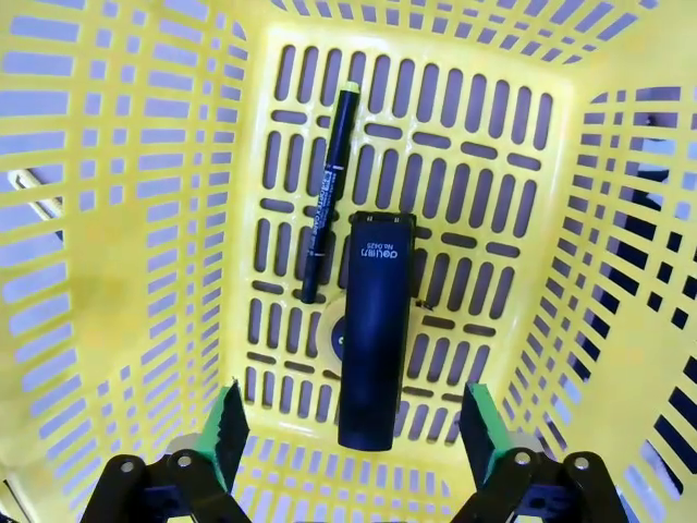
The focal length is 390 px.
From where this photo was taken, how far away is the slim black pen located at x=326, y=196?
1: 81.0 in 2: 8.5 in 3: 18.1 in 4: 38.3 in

2: 8.5 in

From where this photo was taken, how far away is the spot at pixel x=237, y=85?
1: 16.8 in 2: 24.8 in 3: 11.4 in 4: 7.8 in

4: 7.8 in

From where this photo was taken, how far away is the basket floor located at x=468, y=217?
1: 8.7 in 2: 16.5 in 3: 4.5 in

1: 8.7 in

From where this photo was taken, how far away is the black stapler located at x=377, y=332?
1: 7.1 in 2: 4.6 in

1: 7.1 in

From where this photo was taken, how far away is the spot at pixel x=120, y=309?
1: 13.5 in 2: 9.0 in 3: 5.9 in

3: 5.9 in

